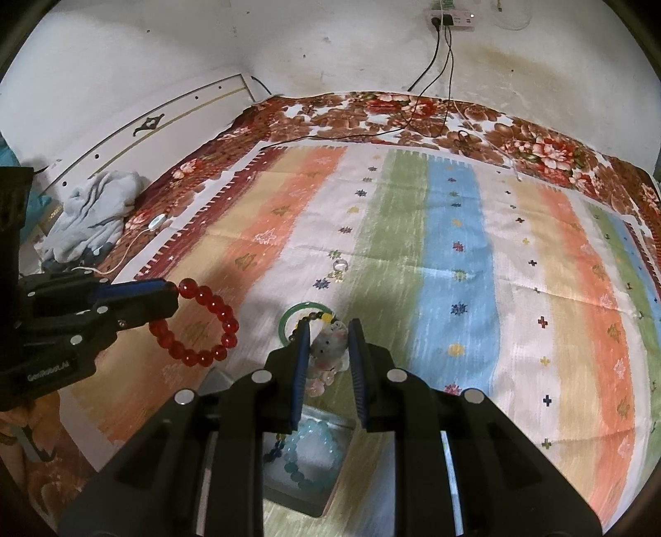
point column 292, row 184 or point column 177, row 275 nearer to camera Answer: Point column 177, row 275.
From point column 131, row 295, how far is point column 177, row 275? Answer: 318 mm.
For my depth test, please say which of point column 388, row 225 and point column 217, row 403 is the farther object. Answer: Point column 388, row 225.
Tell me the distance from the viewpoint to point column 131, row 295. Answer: 111 mm.
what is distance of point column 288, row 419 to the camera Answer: 67 mm.
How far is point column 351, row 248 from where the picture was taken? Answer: 396 mm.
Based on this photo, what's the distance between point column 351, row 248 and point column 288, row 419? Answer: 341 mm.
